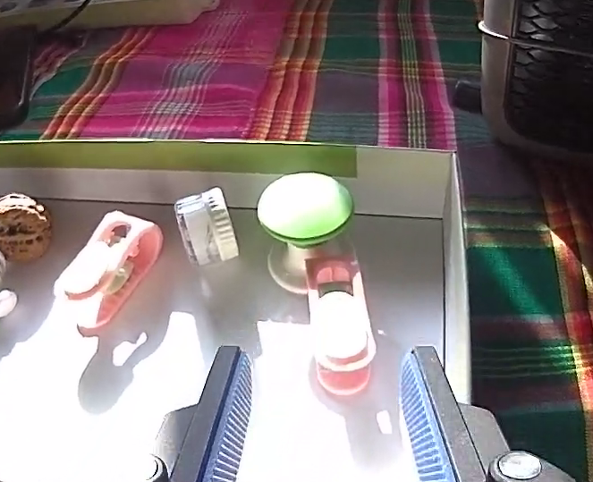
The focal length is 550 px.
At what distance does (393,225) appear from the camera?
22.0cm

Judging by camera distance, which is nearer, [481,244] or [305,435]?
[305,435]

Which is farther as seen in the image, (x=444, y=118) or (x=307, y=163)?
(x=444, y=118)

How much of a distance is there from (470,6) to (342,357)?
0.339 meters

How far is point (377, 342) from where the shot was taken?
0.184 metres

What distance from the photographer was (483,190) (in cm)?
23.5

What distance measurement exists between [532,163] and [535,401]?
0.127 meters

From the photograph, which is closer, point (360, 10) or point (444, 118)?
point (444, 118)

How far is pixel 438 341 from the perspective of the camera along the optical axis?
181 mm

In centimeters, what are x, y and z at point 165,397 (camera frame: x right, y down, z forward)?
(-4.4, 5.2, 17.6)

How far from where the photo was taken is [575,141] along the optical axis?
22.3 cm

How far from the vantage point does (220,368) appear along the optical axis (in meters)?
0.110

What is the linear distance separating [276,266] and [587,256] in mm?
125

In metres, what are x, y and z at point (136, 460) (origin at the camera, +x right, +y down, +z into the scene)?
(-0.026, 0.036, 0.082)

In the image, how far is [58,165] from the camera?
0.239 m

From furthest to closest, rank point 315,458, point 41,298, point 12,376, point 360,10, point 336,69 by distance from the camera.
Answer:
point 360,10 → point 336,69 → point 41,298 → point 12,376 → point 315,458

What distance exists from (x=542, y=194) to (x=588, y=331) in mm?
75

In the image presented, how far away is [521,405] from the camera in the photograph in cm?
16.2

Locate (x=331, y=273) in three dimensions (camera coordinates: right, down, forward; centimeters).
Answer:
(1.1, 1.1, 18.0)

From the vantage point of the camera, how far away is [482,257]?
0.684 feet

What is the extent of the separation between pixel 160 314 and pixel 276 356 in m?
0.048

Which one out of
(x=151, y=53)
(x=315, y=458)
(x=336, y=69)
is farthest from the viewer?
(x=151, y=53)

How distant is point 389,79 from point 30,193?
209mm
